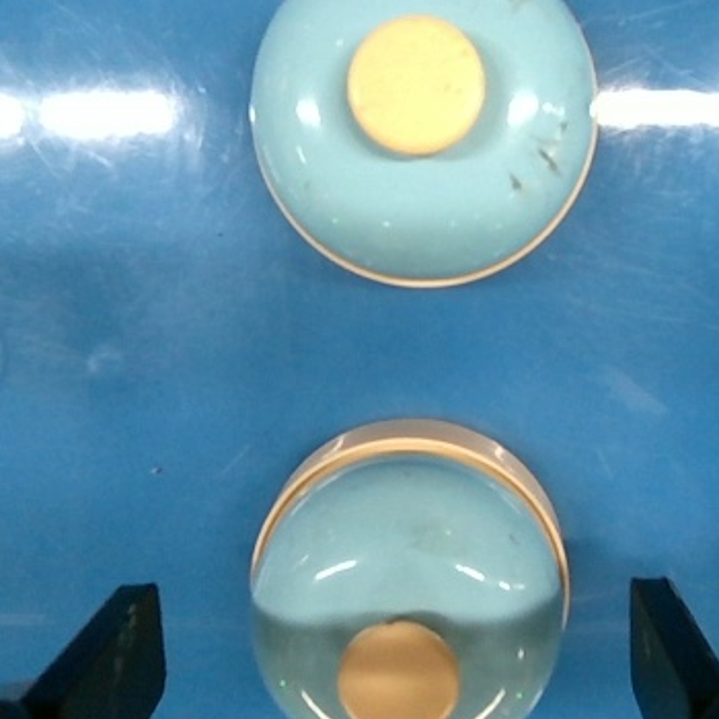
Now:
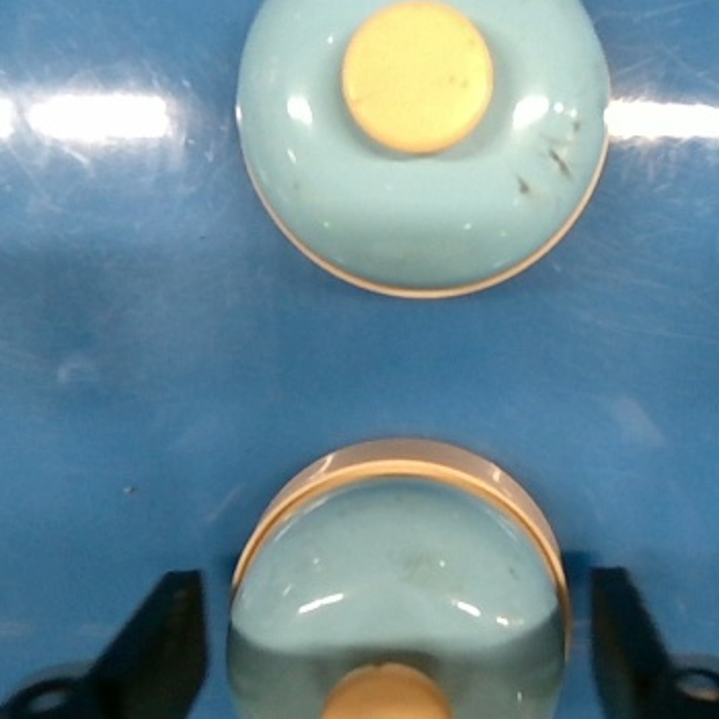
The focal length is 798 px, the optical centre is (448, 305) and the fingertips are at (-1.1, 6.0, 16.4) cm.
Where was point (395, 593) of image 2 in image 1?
[404, 558]
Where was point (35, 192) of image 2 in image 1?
[64, 194]
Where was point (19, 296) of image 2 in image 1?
[50, 292]
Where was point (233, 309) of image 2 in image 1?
[249, 300]
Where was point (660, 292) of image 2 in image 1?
[648, 278]
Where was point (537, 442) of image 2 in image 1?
[537, 421]
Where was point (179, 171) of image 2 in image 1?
[197, 172]
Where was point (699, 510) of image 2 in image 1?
[689, 483]
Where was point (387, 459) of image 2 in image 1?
[395, 437]
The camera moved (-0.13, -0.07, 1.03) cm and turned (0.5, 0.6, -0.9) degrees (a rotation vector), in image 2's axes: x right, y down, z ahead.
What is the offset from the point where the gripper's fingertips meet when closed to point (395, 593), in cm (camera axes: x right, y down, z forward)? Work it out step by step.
Match in image 1: (404, 558)
Lens distortion: small
Corrected for the turn = (404, 558) rotated by (-0.5, -0.6, 0.9) degrees = (391, 565)
Shift in y = 565 - 593 = -28 px
Pixels from centre = 565 - 305 = 260 px
Depth = (focal length · move down - pixels from centre · move ahead) / shift = (798 · (-0.07) - 260 · 1.03) / (-28) = (-55.86 - 267.8) / (-28) = -323.66 / (-28) = 11.6 cm
Right of the camera = (x - centre x) · depth / focal length = (395 - 448) · 11.6 / 798 = -0.8 cm
Down from the camera = (y - centre y) · depth / focal length = (593 - 305) · 11.6 / 798 = 4.2 cm
Offset = (right, down, depth) - fingertips = (-0.8, 4.2, 11.6) - (-1.1, 6.0, 16.4) = (0.3, -1.8, -4.8) cm
Between the fingers? no
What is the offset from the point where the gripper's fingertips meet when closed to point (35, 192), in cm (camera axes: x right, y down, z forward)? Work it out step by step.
Match in image 1: (64, 194)
Lens distortion: small
Corrected for the turn = (64, 194) rotated by (-0.5, -0.6, 0.9) degrees = (56, 194)
Shift in x = 56 - 35 = 21 px
Pixels from centre = 56 - 448 = -392 px
Depth = (focal length · move right - pixels from centre · move ahead) / shift = (798 · (-0.13) - (-392) · 1.03) / 21 = (-103.74 - (-403.76)) / 21 = 300.02 / 21 = 14.3 cm
Right of the camera = (x - centre x) · depth / focal length = (35 - 448) · 14.3 / 798 = -7.4 cm
Down from the camera = (y - centre y) · depth / focal length = (192 - 305) · 14.3 / 798 = -2.0 cm
Offset = (right, down, depth) - fingertips = (-7.4, -2.0, 14.3) - (-1.1, 6.0, 16.4) = (-6.3, -8.0, -2.1) cm
Between the fingers? no
